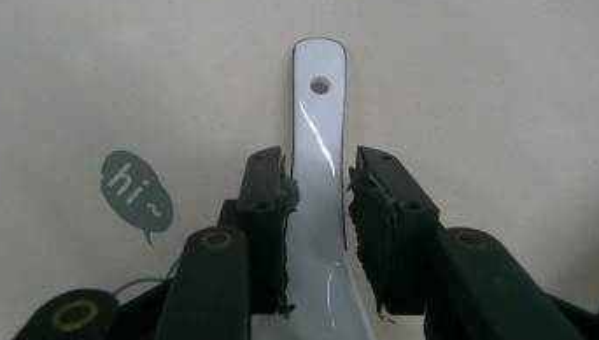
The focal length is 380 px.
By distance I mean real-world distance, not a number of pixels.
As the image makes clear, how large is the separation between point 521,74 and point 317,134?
7.6 cm

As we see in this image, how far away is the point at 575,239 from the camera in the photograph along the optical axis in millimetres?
122

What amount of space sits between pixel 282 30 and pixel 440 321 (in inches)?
4.08

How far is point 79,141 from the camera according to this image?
0.424 ft

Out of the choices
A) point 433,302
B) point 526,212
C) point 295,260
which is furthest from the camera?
point 526,212

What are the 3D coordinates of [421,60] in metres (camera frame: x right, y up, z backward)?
(0.041, 0.037, -0.130)

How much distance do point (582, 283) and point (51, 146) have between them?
0.178m

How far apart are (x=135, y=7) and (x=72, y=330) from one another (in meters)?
0.119

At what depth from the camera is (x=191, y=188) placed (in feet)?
0.415

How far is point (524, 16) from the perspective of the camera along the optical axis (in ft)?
0.430

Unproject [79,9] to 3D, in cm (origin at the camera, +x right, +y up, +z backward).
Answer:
(-8.1, 5.9, -13.5)

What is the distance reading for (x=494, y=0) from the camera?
0.132 metres

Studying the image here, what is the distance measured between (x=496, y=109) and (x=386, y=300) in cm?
8.3

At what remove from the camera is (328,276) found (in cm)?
9.6

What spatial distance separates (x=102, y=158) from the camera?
0.421 ft

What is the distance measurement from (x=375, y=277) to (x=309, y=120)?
0.151ft

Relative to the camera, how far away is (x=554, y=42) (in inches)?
5.10

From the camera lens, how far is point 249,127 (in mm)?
128

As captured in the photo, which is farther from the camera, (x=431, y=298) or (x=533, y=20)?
(x=533, y=20)

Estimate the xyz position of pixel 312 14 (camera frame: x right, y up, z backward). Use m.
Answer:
(0.005, 0.055, -0.133)

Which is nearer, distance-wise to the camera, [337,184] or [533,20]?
[337,184]

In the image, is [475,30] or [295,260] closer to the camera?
[295,260]

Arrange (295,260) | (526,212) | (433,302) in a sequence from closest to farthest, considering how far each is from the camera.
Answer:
1. (433,302)
2. (295,260)
3. (526,212)
